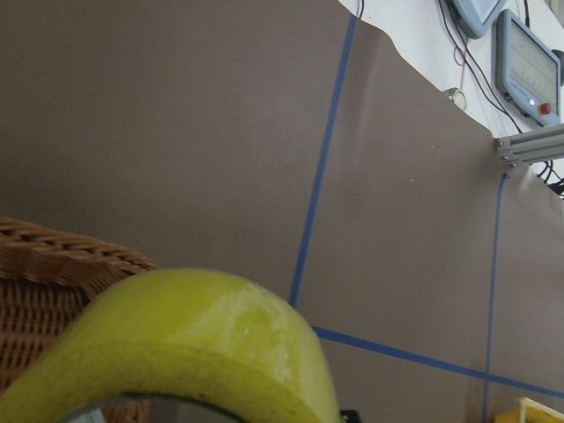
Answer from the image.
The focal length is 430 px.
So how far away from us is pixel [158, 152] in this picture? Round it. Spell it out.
Thirty-eight centimetres.
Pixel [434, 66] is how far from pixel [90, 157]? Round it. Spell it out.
Sixty-six centimetres.
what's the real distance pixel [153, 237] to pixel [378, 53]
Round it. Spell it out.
Forty centimetres.
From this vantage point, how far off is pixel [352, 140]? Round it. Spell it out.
Fifty-five centimetres.
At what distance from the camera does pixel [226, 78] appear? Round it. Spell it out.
Forty-three centimetres.
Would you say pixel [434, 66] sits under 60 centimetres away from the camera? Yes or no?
No.
